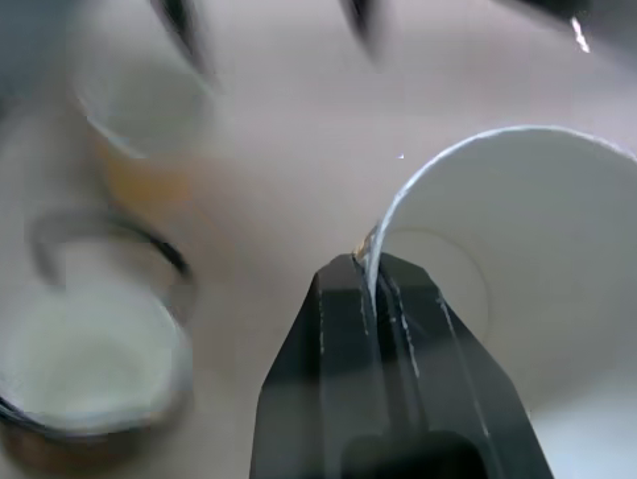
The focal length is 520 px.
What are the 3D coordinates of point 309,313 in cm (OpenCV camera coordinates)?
(-0.1, 1.0, 7.4)

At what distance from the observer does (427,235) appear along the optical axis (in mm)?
136

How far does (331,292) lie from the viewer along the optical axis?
7.4cm

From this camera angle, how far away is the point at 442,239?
13.9 cm

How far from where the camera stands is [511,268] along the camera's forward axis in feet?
0.446

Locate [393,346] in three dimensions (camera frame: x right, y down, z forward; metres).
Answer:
(0.010, 0.014, 0.069)

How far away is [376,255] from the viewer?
8.1cm

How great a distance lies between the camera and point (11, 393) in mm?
222

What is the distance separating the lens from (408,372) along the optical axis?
0.065 metres

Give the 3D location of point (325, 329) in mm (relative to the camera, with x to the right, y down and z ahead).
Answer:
(1, 12, 68)

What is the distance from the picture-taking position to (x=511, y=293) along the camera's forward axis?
0.140 metres

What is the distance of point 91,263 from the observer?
33.5 centimetres

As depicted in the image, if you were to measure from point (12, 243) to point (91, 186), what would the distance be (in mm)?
64
